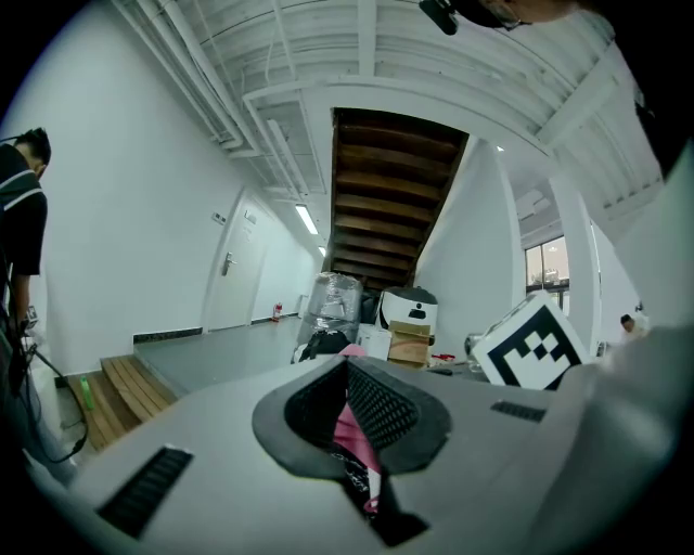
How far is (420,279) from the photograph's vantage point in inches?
92.17

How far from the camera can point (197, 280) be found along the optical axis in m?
1.524

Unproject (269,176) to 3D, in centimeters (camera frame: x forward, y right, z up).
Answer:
(219.2, -120.4, 155.3)

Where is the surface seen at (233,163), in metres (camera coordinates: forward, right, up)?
(1.595, -1.436, 1.431)

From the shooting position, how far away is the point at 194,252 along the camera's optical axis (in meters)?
1.418

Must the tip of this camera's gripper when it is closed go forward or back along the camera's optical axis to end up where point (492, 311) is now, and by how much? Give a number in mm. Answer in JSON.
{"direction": "forward", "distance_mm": 737}

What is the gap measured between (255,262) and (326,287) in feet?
5.925

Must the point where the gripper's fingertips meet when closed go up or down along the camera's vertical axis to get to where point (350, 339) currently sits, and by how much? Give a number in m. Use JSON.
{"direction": "down", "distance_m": 0.528}

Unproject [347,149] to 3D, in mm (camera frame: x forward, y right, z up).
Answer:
(1406, 9, 1271)

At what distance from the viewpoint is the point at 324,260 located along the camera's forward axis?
8.458ft

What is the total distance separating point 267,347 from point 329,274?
1411 millimetres

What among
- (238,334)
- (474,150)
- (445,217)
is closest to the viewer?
(474,150)

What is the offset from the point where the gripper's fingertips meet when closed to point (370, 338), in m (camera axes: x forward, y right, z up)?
(0.967, 0.154, -0.383)

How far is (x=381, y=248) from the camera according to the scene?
7.125 feet

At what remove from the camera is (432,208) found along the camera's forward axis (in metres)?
1.734

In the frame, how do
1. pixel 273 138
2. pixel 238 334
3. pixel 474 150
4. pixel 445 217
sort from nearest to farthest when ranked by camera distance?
pixel 474 150 → pixel 273 138 → pixel 445 217 → pixel 238 334

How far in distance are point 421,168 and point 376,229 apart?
859 mm

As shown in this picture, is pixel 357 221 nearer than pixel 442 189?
No

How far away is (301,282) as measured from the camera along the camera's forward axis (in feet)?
14.502

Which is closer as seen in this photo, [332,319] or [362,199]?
[332,319]

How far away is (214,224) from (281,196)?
1.321 metres

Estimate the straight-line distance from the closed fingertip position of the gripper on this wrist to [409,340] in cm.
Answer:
120.4

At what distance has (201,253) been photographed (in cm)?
151.6

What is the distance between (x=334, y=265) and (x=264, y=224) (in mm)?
1447

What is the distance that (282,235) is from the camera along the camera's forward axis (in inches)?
131.87

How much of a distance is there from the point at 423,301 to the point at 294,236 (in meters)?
3.491

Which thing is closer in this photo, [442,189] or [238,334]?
[442,189]
